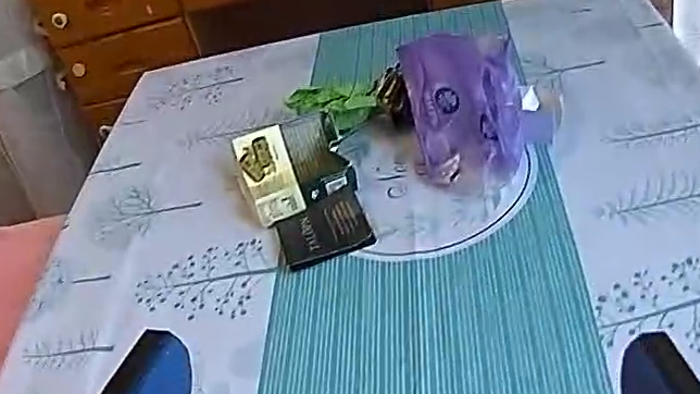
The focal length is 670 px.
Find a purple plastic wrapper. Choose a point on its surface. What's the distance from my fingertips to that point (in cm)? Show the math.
Where the fingertips would meet: pixel (412, 336), depth ≈ 12.9 cm
Purple plastic wrapper: pixel (471, 126), depth ≈ 56.2 cm
Forward = object depth − fingertip depth = 56.2 − 12.9 = 43.3 cm
Right of the fingertips ≈ 5.3 cm
Down from the fingertips ≈ -5.7 cm
Distance = √(forward² + right² + down²) = √(43.3² + 5.3² + (-5.7)²) = 44.0 cm
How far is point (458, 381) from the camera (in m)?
0.410
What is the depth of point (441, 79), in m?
0.573
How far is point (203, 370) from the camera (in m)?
0.452
